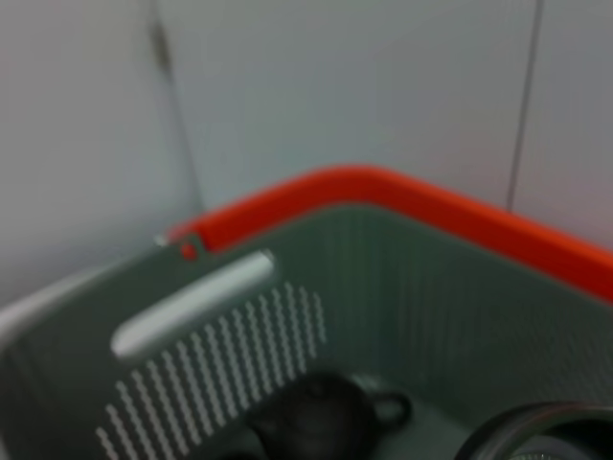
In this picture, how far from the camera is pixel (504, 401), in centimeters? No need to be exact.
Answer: 38 centimeters.
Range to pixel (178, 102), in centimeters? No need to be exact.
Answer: 68 centimeters.
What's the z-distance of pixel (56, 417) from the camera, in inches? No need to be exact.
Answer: 12 inches.
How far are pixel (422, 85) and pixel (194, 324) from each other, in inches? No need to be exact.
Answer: 9 inches.
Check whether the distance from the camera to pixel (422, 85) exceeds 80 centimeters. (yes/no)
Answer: No.
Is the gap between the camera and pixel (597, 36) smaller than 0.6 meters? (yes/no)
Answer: Yes.
